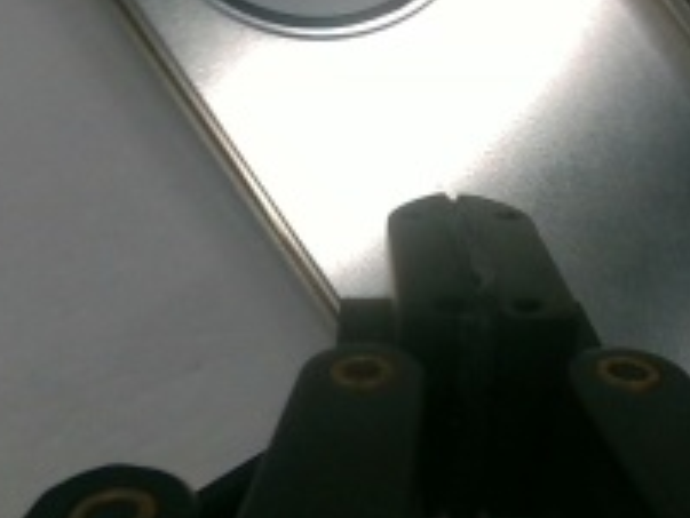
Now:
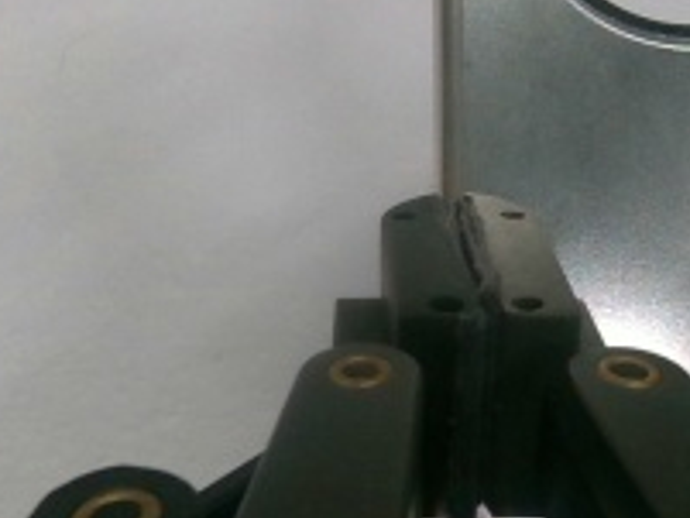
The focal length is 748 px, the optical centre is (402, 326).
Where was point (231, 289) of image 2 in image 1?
[204, 251]
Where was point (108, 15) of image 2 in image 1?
out of view
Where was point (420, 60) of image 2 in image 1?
out of view
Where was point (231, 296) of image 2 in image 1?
[205, 263]
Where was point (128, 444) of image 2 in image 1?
hidden
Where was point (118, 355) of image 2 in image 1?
[42, 372]
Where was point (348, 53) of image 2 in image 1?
out of view
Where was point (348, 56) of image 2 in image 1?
out of view
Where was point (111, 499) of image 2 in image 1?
on the gripper
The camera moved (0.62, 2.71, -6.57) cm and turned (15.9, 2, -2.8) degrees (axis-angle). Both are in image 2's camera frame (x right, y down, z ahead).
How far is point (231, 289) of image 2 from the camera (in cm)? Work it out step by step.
Same point in image 1: (204, 251)
Lens distortion: small
Corrected for the turn = (204, 251) rotated by (-15.9, -2, 2.8) degrees = (173, 450)
Shift in y = 450 − 289 = 161 px
Pixels from centre = 450 − 326 = 124 px
Depth = (focal length × move down − pixels from centre × move ahead) / shift = (748 × 2.71 − 124 × (-6.57)) / 161 = (2027.08 − (-814.68)) / 161 = 2841.76 / 161 = 17.7 cm
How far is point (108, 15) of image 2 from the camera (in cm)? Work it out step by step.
Same point in image 1: out of view, so can't triangulate
Estimated depth ≈ 20.4 cm
